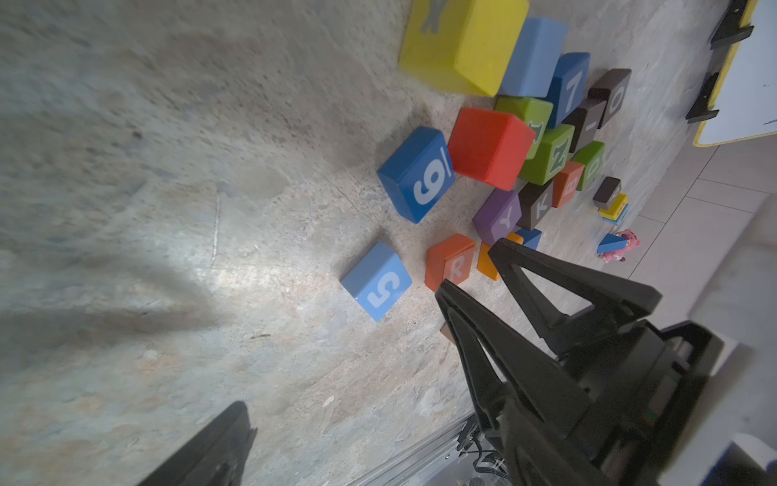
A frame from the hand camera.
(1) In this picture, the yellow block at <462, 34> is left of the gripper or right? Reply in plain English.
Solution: With respect to the fingers, the yellow block at <462, 34> is located on the right.
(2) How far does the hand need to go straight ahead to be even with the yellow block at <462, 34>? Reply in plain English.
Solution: Depth-wise, along the approach, the yellow block at <462, 34> lies in front of the fingers by 43 mm.
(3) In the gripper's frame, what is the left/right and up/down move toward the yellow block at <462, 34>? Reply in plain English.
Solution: The sideways and vertical offset from the gripper's axis to the yellow block at <462, 34> is 27 mm to the right and 108 mm up.
